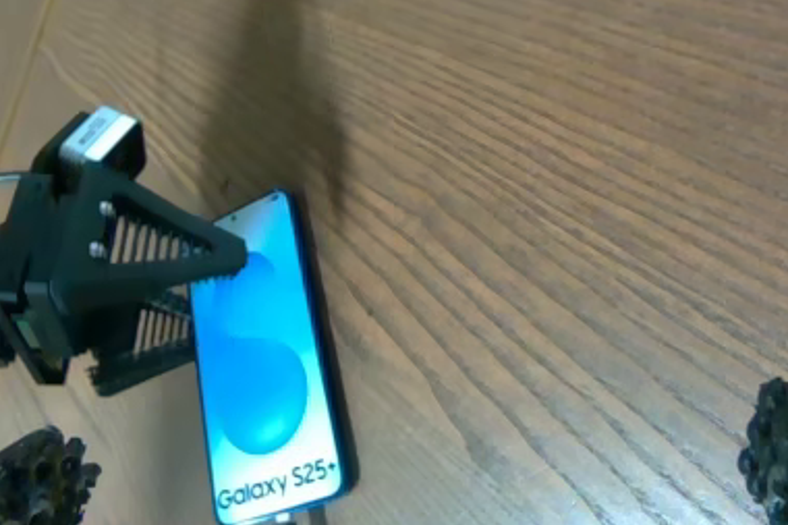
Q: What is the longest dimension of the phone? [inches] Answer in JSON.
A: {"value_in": 6.1}
